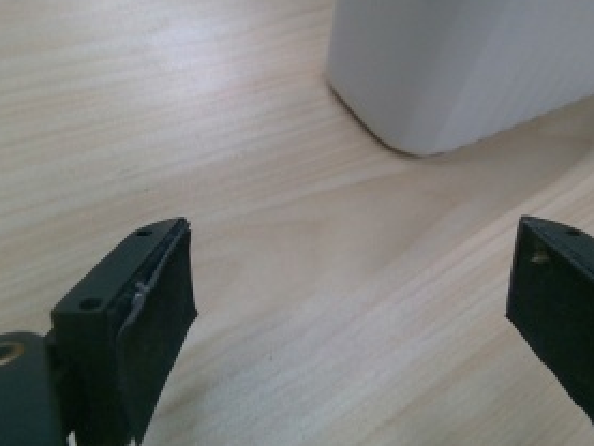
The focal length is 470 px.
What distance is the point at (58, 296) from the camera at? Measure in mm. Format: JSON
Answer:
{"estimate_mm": 131}
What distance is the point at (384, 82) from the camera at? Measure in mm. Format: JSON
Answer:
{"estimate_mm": 163}
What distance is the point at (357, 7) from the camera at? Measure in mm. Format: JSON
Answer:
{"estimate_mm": 160}
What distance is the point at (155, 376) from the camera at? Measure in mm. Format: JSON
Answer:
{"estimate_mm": 79}
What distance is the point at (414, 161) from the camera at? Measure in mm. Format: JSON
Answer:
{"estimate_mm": 179}
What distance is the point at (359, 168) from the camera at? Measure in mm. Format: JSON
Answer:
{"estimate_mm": 173}
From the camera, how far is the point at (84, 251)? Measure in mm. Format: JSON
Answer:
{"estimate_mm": 140}
